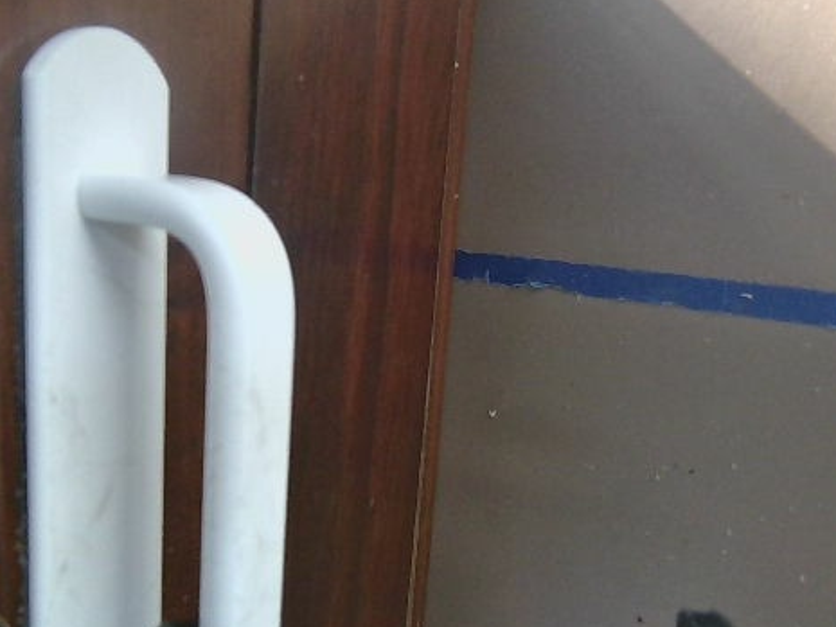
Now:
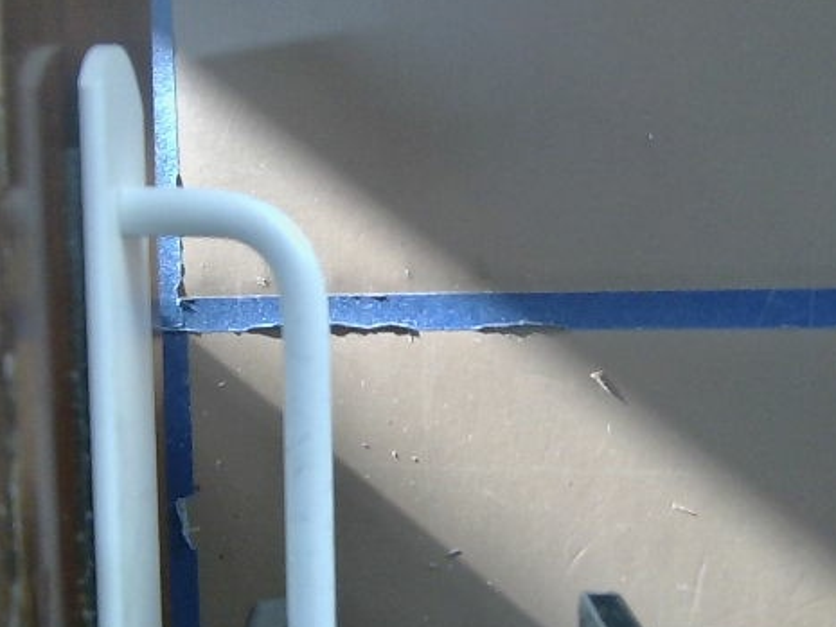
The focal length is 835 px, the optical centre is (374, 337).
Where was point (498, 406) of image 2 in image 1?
out of view
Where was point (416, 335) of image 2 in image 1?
out of view
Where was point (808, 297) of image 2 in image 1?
out of view
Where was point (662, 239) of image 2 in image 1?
out of view
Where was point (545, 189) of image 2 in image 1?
out of view
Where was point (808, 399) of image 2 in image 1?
out of view
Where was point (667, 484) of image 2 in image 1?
out of view
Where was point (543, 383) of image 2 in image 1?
out of view
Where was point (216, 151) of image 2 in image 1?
out of view
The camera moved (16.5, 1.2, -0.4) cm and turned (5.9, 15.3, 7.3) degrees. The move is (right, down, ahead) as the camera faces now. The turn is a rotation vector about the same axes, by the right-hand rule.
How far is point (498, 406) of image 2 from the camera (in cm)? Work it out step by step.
Same point in image 1: out of view, so can't triangulate
Estimated depth ≈ 22.5 cm
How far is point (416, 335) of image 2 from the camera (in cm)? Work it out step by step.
Same point in image 1: out of view, so can't triangulate
Estimated depth ≈ 22.9 cm
